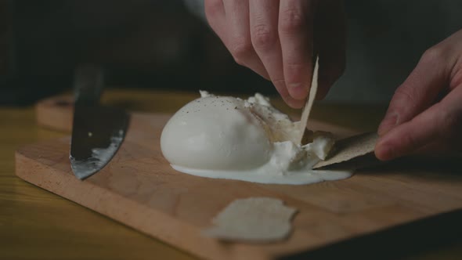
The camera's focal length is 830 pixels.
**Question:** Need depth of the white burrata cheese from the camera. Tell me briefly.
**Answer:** Depth: 55.3 centimeters.

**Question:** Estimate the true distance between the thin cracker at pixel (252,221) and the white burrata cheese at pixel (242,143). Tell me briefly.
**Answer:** The distance is about 10.7 centimeters.

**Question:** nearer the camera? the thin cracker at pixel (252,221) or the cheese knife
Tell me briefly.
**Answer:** The closer one is the thin cracker.

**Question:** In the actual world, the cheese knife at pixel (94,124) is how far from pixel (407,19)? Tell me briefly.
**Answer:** Best guess: 35.1 centimeters.

